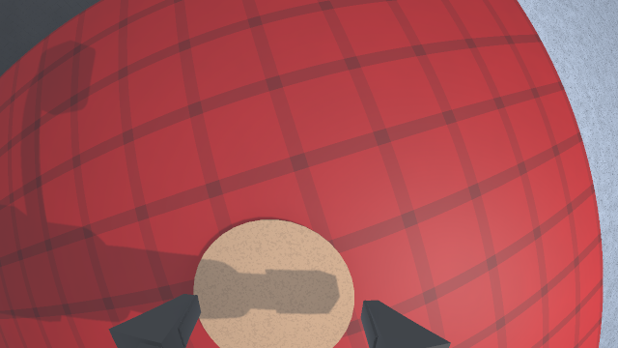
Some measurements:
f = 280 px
- Tell me how far into the scene the coaster at (273, 288) sits, measured from the camera.
- 16.1 centimetres.
- Could you estimate how far point (90, 330) is from the camera?
- 15.2 centimetres.
- What's the depth of point (289, 17) in this frame?
- 19.0 centimetres.
- Estimate depth: point (96, 43).
- 18.3 centimetres.
- Give me the depth of point (263, 154).
- 17.6 centimetres.
- I'm wondering how far point (96, 43) is from the coaster at (273, 288).
- 26.1 centimetres.
- What depth does the camera see point (537, 178) at?
- 18.2 centimetres.
- Length of the straight line joining point (289, 17) and point (468, 82)?
- 15.2 centimetres.
